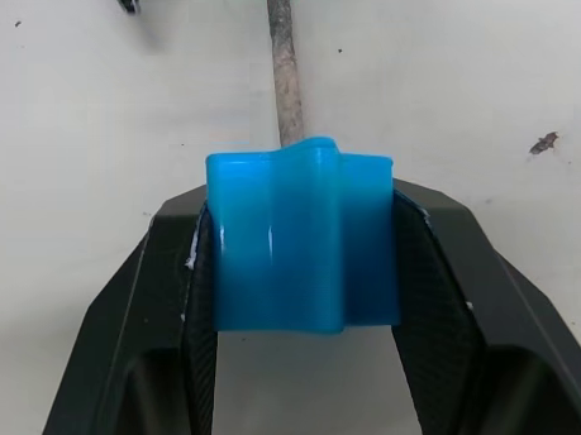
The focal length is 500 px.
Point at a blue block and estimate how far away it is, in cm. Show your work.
Location: (301, 214)
Edges: (298, 144), (306, 331)
Apparent span = sqrt((306 - 298)^2 + (331 - 144)^2) = 187 px
Real span: about 2.8 cm
Depth = focal length * real span / apparent span = 500 * 2.8 / 187 = 7.5 cm
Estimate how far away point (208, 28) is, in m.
0.115
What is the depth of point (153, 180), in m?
0.105
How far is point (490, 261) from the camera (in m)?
0.065
